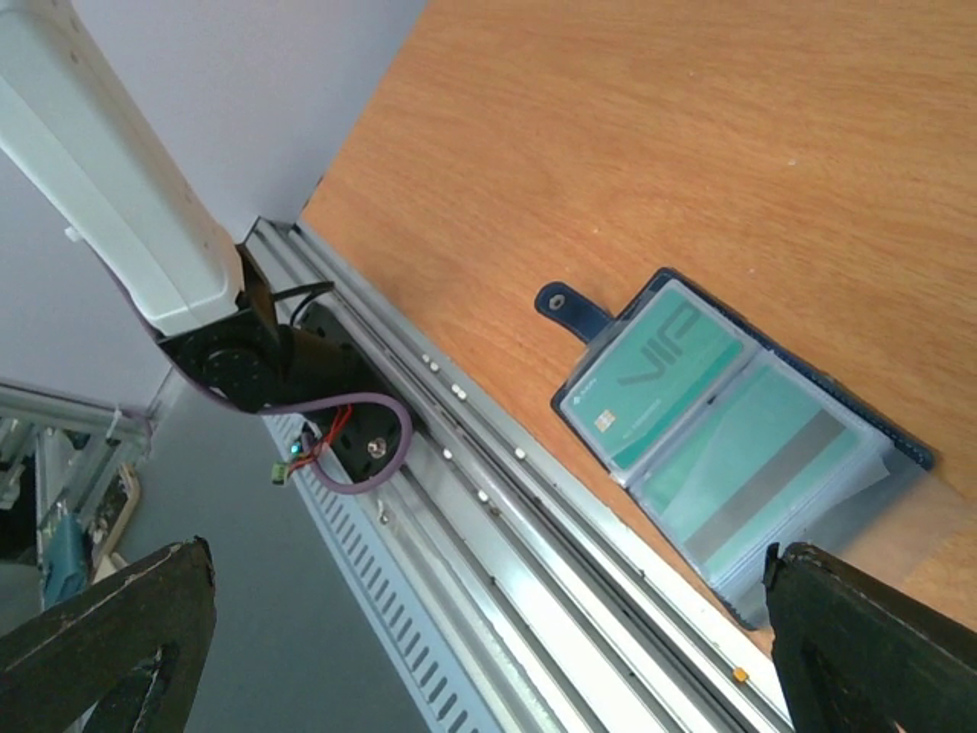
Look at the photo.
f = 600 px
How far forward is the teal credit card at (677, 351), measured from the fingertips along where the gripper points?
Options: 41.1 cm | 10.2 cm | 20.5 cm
20.5 cm
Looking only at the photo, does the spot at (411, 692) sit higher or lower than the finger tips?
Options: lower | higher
lower
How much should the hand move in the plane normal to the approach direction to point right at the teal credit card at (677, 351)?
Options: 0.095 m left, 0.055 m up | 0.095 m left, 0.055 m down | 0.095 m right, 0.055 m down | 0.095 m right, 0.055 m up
0.095 m right, 0.055 m down
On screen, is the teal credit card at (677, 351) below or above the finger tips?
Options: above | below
above
